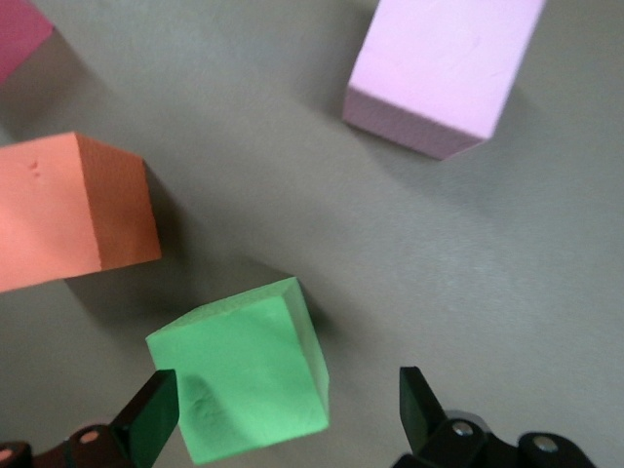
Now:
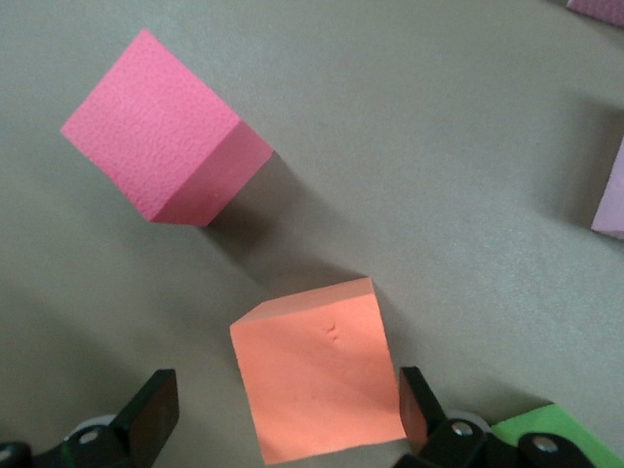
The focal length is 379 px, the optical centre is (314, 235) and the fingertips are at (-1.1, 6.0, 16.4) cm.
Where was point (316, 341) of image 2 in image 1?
[18, 178]
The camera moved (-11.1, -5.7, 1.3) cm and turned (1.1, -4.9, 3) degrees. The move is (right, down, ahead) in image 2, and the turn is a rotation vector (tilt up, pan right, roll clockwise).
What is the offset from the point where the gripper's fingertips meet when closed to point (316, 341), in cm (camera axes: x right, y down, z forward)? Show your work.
Same point in image 1: (18, 178)
Lens distortion: small
With the camera's turn undone = (18, 178) rotated by (-1.1, 4.9, -3) degrees = (65, 202)
Shift in x = 65 - 316 = -251 px
Pixels from centre = 65 - 314 = -249 px
Depth = (focal length · move right - pixels from centre · move ahead) / shift = (379 · (-11.1) - (-249) · 1.3) / (-251) = (-4206.9 - (-323.7)) / (-251) = -3883.2 / (-251) = 15.5 cm
Right of the camera = (x - centre x) · depth / focal length = (316 - 314) · 15.5 / 379 = 0.1 cm
Down from the camera = (y - centre y) · depth / focal length = (341 - 235) · 15.5 / 379 = 4.3 cm
From the fingertips = (right, down, depth) - fingertips = (0.1, 4.3, 15.5) - (-1.1, 6.0, 16.4) = (1.2, -1.7, -0.9) cm
Would closing now pinch that exact spot? maybe
